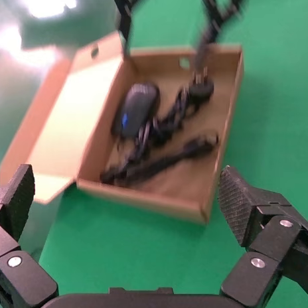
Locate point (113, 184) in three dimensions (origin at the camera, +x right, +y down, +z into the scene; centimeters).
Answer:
(-6.3, 4.7, 44.1)

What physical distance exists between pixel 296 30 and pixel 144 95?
0.807 feet

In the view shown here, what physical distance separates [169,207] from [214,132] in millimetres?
135

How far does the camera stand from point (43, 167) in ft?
1.610

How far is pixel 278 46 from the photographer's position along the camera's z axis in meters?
0.470

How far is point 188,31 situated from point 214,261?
1.293 ft

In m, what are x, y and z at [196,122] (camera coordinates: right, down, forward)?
(0.061, -0.047, 0.449)

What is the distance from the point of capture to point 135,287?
1.211 ft

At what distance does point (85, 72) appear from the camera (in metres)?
0.568

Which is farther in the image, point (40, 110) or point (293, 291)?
point (40, 110)

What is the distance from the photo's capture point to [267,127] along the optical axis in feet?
1.372

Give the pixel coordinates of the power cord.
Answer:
(167, 161)

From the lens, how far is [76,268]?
0.402m

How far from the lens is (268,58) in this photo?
0.466m

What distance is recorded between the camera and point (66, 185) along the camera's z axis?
1.412ft

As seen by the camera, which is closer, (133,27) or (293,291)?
(293,291)

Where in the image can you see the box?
(145, 195)

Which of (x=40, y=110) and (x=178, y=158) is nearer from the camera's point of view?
(x=178, y=158)

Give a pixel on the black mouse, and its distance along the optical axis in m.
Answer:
(137,108), 0.455 m

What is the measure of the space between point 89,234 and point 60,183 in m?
0.093
